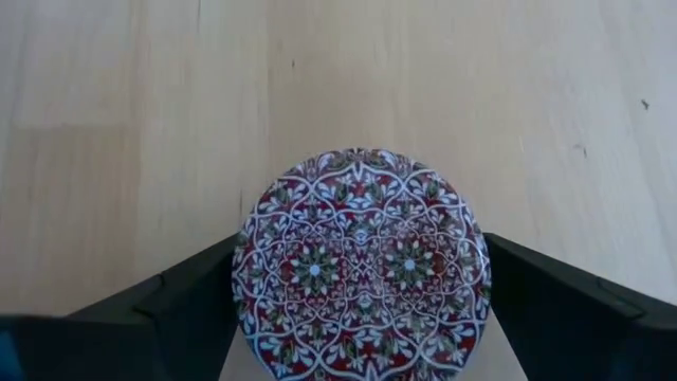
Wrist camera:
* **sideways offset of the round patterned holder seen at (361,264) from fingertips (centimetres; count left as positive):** 0.5
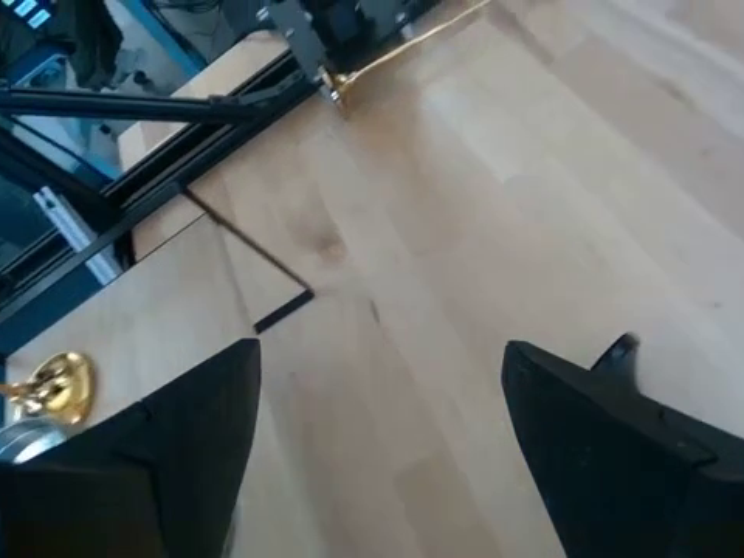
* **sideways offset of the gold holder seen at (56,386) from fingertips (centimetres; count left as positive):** 19.9
